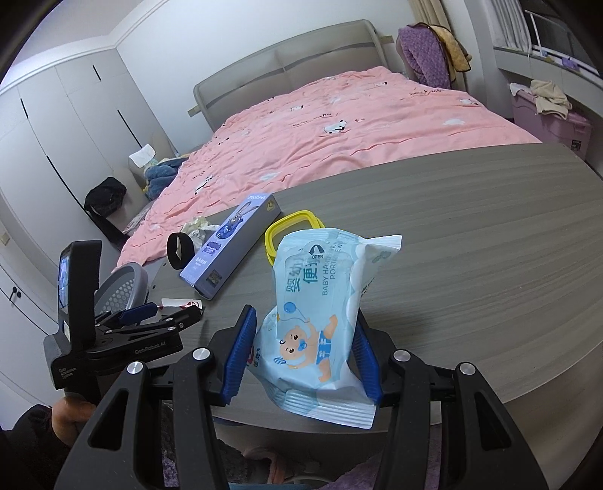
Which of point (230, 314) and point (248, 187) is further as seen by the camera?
point (248, 187)

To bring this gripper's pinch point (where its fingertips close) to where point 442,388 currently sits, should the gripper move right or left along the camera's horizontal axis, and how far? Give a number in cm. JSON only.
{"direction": "right", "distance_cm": 4.8}

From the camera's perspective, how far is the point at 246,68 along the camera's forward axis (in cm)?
163.4

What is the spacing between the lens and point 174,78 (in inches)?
67.85

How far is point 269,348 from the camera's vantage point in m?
0.097

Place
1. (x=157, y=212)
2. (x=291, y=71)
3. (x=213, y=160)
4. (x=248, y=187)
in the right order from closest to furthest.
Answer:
(x=248, y=187) < (x=157, y=212) < (x=213, y=160) < (x=291, y=71)

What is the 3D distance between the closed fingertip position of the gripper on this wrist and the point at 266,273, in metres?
0.120

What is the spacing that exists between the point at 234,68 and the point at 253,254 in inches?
91.38

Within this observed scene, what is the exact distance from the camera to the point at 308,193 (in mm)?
315

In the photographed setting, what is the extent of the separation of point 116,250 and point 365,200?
6.541 ft

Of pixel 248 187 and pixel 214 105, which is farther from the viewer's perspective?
pixel 214 105

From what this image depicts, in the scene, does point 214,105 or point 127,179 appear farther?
point 214,105

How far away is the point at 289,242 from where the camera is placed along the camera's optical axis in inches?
4.42

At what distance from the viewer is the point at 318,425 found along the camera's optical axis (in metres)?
0.124

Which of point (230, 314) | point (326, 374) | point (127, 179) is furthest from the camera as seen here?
point (127, 179)

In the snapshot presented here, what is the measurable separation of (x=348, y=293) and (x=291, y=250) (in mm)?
34

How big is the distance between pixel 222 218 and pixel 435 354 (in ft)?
1.156

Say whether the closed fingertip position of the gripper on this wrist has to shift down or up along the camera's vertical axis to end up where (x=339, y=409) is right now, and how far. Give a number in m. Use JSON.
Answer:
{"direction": "down", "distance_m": 0.027}

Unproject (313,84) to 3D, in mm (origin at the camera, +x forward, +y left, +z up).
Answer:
(1628, -99, 1456)

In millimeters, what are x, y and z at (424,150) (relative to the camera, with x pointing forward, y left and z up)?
(437, -279, 231)

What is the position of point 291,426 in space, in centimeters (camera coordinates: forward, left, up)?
(12.9, 0.7, -12.1)

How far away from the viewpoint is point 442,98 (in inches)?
25.13

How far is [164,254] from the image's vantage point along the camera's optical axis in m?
0.671

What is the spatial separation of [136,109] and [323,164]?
2.667 m

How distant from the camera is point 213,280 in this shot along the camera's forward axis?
0.242m

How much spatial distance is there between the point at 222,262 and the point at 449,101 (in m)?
0.951

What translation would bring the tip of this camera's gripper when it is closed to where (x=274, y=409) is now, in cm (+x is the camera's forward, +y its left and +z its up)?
(1.2, 2.1, -7.9)
